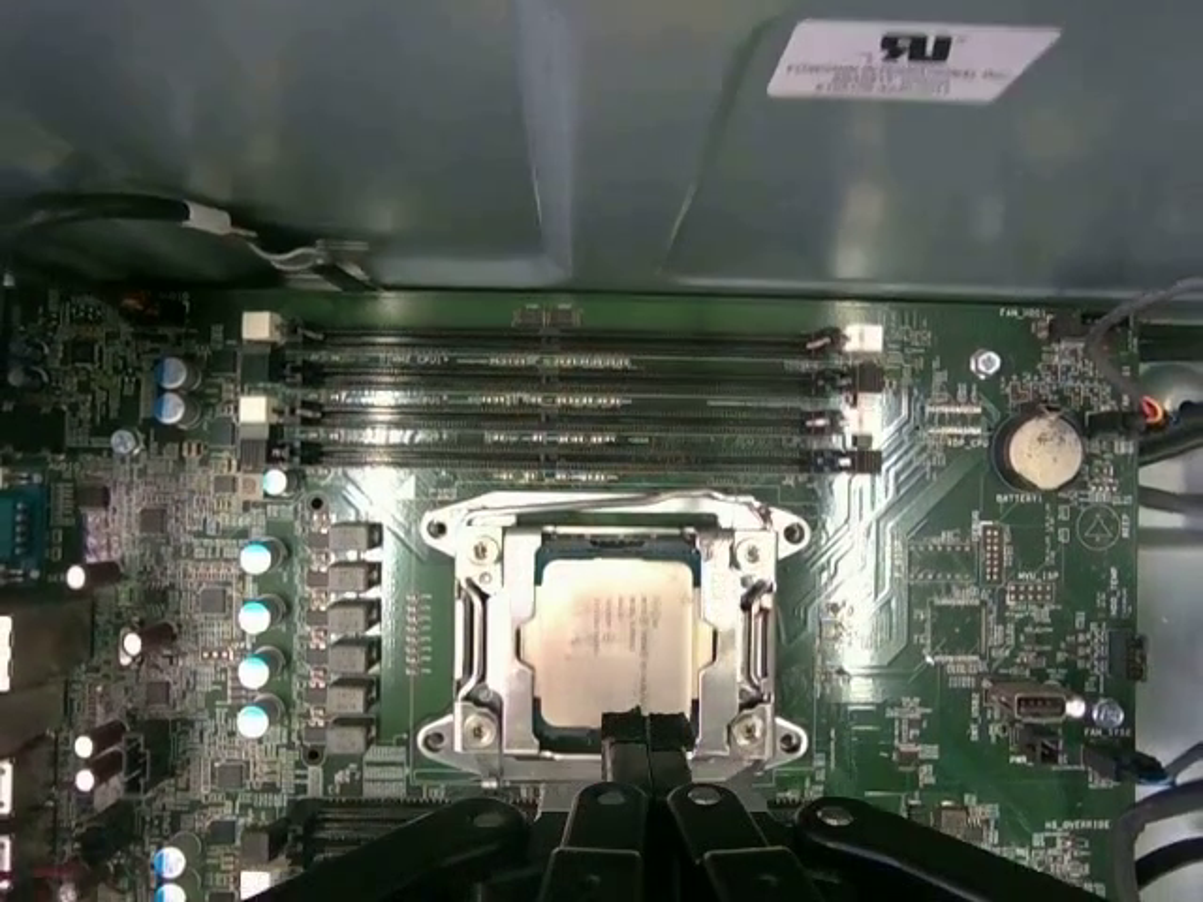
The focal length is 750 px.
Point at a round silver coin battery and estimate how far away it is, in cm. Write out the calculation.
Pixel: (1034, 446)
Edges: (997, 451), (1085, 451)
Size in pixels = 1085 - 997 = 88 px
True size ≈ 2.4 cm
Depth = focal length × true size / size in pixels = 750 × 2.4 / 88 = 20.5 cm
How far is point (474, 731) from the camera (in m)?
0.19
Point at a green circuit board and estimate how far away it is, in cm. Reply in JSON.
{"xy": [901, 564], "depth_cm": 20.1}
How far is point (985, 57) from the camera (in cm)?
8.8
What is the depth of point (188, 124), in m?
0.12
